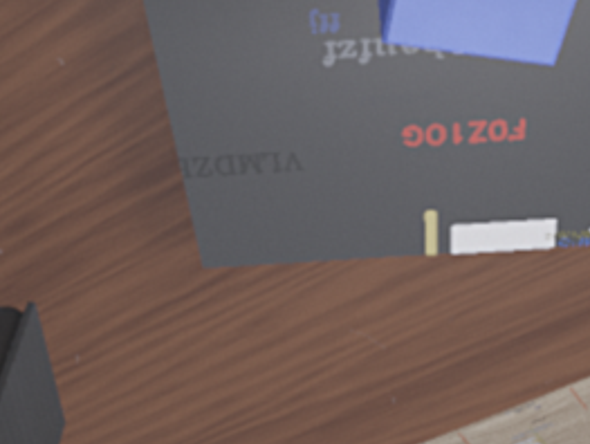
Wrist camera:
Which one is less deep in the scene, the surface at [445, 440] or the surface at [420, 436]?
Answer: Should be the surface at [420, 436].
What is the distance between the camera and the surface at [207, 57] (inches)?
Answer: 8.5 inches from the camera.
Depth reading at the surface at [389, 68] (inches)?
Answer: The camera is 8.6 inches from the surface at [389, 68].
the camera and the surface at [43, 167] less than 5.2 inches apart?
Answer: no
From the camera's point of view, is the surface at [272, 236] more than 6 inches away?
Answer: yes
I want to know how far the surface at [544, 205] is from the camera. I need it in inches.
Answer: I'd say 9.6 inches.
